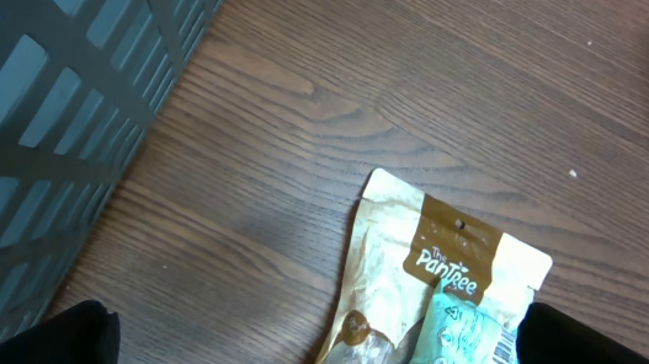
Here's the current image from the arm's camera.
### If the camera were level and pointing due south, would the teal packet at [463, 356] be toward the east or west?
West

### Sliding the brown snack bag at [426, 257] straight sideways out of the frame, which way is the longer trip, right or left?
Left

